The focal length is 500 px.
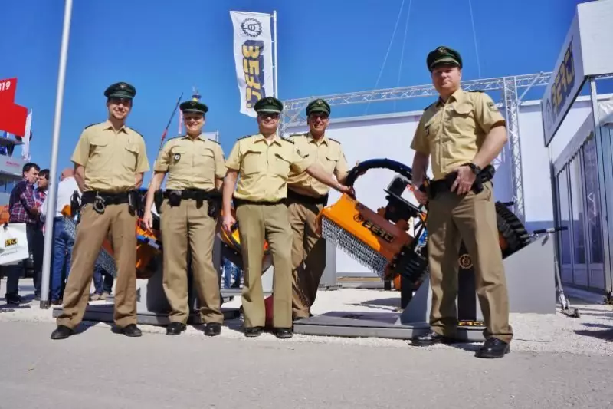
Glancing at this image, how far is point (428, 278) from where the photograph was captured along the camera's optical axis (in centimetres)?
372

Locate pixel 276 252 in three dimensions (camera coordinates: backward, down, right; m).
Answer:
(-3.89, 0.37, -0.23)

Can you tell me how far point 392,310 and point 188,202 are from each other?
9.24ft

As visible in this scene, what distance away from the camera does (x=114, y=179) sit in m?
4.03

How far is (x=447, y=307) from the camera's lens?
335cm

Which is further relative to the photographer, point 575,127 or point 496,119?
point 575,127

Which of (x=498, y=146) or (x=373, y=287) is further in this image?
(x=373, y=287)

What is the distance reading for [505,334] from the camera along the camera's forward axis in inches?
117

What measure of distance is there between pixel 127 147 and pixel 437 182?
8.17 ft

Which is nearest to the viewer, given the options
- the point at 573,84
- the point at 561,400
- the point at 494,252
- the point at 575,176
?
the point at 561,400

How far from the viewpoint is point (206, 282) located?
13.4 feet

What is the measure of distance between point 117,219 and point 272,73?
30.9 ft

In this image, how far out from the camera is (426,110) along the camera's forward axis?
360 centimetres

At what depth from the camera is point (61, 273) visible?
6590mm

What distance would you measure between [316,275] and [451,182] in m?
1.64

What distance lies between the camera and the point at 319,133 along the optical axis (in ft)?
14.9

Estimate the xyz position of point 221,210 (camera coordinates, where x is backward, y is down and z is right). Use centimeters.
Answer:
(-438, 5, -74)

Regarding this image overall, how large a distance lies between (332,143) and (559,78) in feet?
18.0

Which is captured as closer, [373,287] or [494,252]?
[494,252]

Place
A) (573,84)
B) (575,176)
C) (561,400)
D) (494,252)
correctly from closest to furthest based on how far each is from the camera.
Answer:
1. (561,400)
2. (494,252)
3. (573,84)
4. (575,176)

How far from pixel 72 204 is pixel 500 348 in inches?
136

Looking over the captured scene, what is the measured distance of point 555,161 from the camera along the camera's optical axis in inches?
414

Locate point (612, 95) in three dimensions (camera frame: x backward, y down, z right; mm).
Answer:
(-7781, -1679, 4723)
